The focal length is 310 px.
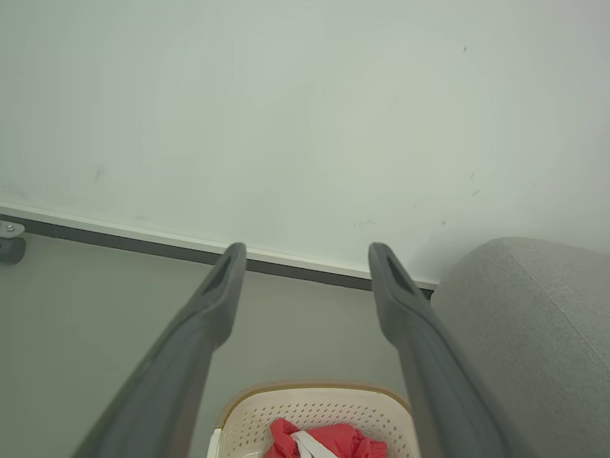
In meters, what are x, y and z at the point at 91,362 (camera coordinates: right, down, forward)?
(-0.360, 0.226, 0.495)

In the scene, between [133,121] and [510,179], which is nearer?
[133,121]

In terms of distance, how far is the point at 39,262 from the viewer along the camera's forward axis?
0.605 metres

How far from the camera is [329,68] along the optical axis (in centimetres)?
52.5

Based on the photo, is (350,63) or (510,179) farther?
(510,179)

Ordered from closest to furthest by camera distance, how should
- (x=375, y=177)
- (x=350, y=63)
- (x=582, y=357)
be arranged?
(x=582, y=357)
(x=350, y=63)
(x=375, y=177)

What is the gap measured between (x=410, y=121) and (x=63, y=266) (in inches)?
29.68

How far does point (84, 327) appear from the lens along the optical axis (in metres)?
0.535

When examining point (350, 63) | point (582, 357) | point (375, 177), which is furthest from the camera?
point (375, 177)

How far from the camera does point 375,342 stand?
698mm

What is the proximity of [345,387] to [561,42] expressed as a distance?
26.88 inches

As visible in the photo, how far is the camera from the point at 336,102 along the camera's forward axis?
0.555 metres

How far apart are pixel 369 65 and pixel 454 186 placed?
0.315 metres

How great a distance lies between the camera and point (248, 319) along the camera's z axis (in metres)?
0.656

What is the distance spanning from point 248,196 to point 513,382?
22.43 inches

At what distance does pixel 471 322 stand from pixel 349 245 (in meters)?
0.301

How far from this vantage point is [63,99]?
0.520 metres

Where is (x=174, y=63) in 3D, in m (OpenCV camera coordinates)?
(-0.213, -0.272, 0.506)

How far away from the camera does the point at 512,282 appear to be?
51.5 cm

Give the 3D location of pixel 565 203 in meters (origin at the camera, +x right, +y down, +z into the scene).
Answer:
(0.613, -0.061, 0.701)

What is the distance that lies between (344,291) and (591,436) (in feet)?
1.730

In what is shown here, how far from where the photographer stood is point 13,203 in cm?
61.3

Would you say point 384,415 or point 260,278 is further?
point 260,278
